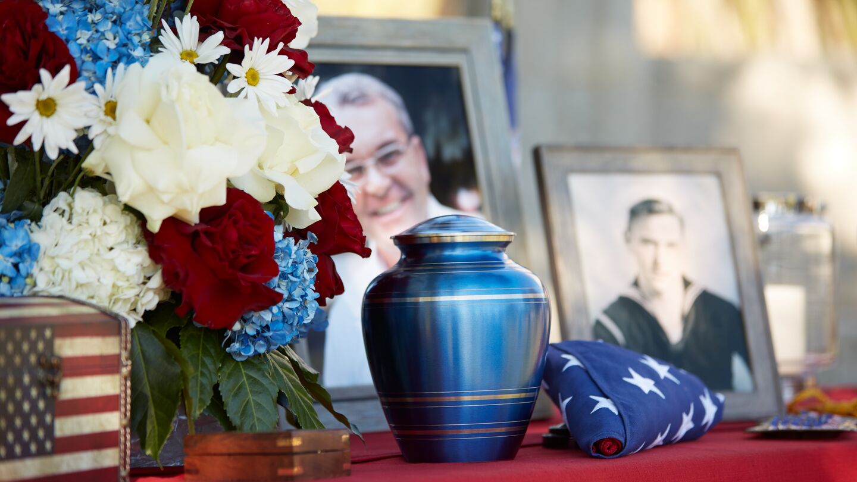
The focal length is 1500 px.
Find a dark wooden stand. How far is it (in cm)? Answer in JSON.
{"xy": [266, 456], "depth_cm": 132.4}
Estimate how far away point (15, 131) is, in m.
1.36
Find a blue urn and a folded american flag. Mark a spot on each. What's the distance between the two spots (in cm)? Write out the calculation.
Blue urn: pixel (457, 342), depth ~ 146.8 cm
Folded american flag: pixel (626, 398), depth ~ 161.9 cm
Difference in the image plane ~ 19.9 cm
Depth difference = 161.9 - 146.8 = 15.1 cm
Total distance = sqrt(difference in the image plane**2 + depth difference**2) = sqrt(19.9**2 + 15.1**2) = 25.0 cm
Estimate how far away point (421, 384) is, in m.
1.49
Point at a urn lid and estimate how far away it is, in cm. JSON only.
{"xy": [453, 231], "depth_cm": 151.5}
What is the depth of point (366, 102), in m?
2.07
